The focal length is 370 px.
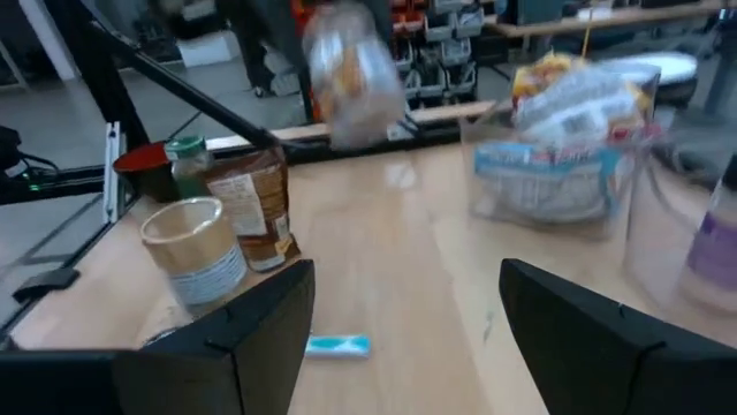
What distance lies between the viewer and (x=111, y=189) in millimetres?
524

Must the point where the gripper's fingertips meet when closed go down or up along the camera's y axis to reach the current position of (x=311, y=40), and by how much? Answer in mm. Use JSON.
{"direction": "up", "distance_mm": 99}

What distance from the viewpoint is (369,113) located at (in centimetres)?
16.9

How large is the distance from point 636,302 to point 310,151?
18.16 inches

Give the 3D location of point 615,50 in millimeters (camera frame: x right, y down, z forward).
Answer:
(2120, -1374, 3187)

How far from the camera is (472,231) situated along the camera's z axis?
398mm

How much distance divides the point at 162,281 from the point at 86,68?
1.121ft

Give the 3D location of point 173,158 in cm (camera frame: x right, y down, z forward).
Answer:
(-22.4, -5.7, 42.0)

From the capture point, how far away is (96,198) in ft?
1.87

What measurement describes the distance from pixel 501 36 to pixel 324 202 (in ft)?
6.30

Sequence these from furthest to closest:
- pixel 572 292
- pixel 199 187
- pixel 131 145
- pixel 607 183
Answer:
pixel 131 145 > pixel 199 187 > pixel 607 183 > pixel 572 292

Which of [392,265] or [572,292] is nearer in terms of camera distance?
[572,292]

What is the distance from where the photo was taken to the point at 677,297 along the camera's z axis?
0.949ft

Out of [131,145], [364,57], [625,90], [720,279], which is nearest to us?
[364,57]

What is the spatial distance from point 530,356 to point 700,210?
41.7 cm

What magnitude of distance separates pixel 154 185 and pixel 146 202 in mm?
62

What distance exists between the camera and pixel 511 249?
0.36m

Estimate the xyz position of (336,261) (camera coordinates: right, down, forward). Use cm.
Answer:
(-3.4, 5.3, 38.4)

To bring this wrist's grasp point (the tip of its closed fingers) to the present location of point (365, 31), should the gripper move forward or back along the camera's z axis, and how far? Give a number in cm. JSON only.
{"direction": "forward", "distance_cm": 6.7}

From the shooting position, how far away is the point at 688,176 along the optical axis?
42.4 cm

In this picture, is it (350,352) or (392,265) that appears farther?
(392,265)

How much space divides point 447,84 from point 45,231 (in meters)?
2.57

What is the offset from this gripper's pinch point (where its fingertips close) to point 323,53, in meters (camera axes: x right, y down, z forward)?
(-0.032, -0.090, 0.062)

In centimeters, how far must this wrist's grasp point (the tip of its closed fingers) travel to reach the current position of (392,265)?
26.2

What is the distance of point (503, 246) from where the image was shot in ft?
1.22

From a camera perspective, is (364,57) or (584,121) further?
(584,121)

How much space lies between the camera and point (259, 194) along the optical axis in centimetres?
34.5
